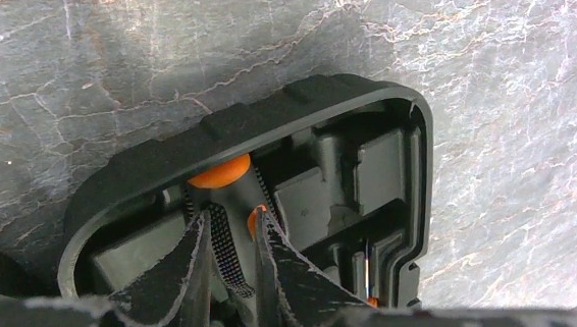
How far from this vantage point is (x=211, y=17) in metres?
0.140

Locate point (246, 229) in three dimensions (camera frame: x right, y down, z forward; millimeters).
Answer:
(-15, 23, 150)

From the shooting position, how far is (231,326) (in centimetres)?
19.0

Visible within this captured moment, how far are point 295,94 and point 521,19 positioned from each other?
0.451 ft

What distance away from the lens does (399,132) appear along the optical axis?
0.179 meters

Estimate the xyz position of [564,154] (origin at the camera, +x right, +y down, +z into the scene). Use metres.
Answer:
(0.189, -0.006, 0.326)

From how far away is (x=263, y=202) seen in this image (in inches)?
6.00

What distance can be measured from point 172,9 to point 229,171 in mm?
53

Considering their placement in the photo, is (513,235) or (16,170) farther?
(513,235)

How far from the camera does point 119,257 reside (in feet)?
0.489

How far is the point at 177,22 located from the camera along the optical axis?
13.6 centimetres

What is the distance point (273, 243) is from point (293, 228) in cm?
6.5

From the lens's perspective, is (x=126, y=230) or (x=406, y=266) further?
(x=406, y=266)

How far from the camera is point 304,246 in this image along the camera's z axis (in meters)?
0.181

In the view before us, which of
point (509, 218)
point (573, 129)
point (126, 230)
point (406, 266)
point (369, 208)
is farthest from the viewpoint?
point (509, 218)

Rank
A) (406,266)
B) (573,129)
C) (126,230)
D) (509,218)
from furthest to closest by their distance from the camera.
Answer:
(509,218)
(573,129)
(406,266)
(126,230)

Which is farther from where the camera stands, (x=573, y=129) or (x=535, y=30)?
(x=573, y=129)

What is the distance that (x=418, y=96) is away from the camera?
0.522ft

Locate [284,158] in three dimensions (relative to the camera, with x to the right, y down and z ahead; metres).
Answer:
(-0.002, -0.002, 0.169)

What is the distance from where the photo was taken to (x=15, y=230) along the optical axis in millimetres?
140

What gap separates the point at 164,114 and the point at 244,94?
3.0 centimetres

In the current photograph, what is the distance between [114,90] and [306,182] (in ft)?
0.246

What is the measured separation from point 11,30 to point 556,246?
445 mm
